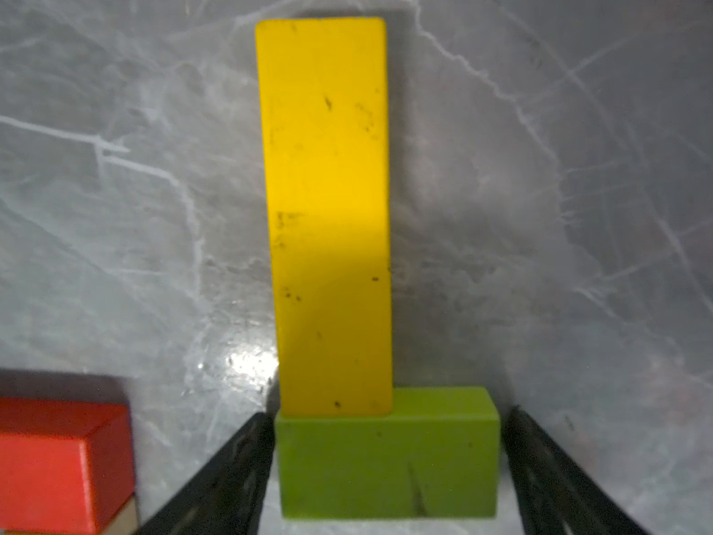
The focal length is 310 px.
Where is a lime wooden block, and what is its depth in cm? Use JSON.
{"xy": [388, 462], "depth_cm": 8.3}
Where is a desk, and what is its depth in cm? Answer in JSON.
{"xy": [72, 179], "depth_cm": 8.8}
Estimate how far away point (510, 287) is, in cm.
8.9
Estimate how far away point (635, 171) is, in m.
0.084
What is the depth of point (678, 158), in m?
0.084
